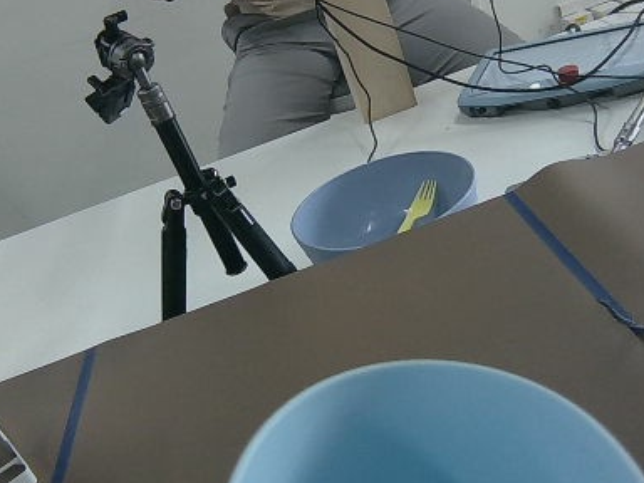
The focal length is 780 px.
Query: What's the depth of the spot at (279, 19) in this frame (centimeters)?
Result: 160.3 cm
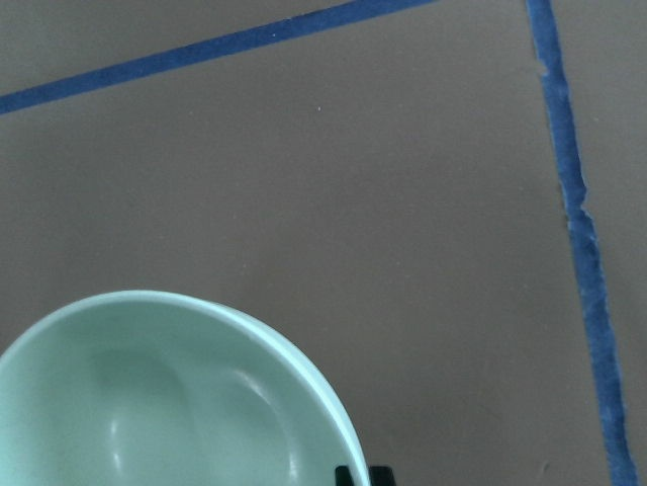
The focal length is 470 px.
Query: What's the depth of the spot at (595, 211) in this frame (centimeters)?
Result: 18.7 cm
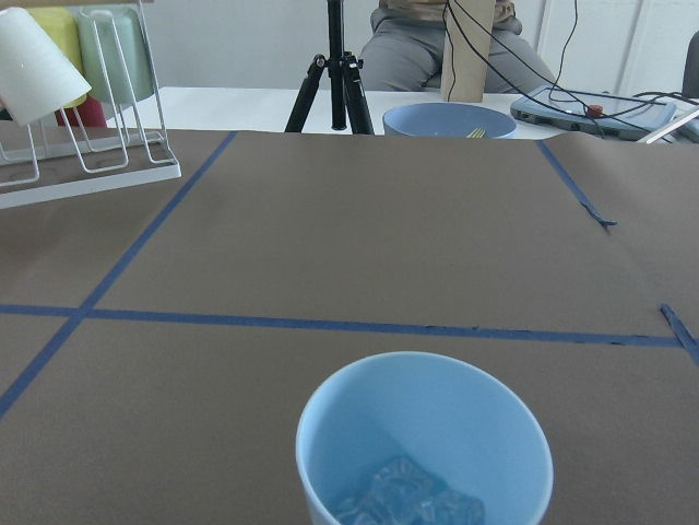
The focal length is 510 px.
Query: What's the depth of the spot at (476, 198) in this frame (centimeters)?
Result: 50.9 cm
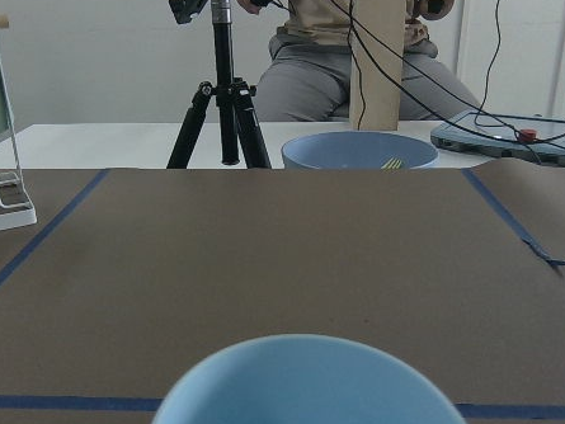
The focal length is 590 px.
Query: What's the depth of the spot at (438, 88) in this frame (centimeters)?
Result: 149.0 cm
